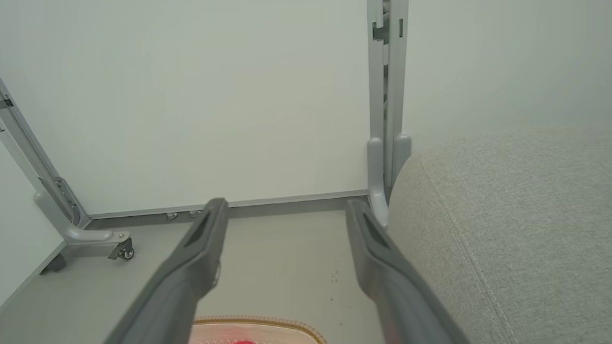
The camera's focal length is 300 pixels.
1. Which is closer to the camera if you compare point <349, 104> and point <201, 234>?
(A) point <201, 234>
(B) point <349, 104>
(A)
2. Which is closer to the camera if you compare point <116, 151> and point <202, 32>?
(A) point <116, 151>
(B) point <202, 32>
(B)
3. Which is closer to the camera if you compare point <511, 287> and point <128, 252>?
(A) point <128, 252>
(B) point <511, 287>
(B)
4. Please give distance of point <116, 151> from point <511, 287>.
(A) 181.7 centimetres
(B) 97.6 centimetres
(B)
5. Please compute the straight-line distance between point <31, 107> and point <349, 104>.
(A) 153.6 centimetres
(B) 90.8 centimetres
(B)
6. Does point <31, 107> lie beyond 40 centimetres of the camera?
(A) Yes
(B) No
(A)
7. dist point <202, 32> to point <201, 234>?
(A) 50.7 centimetres
(B) 106.1 centimetres
(C) 73.3 centimetres
(C)
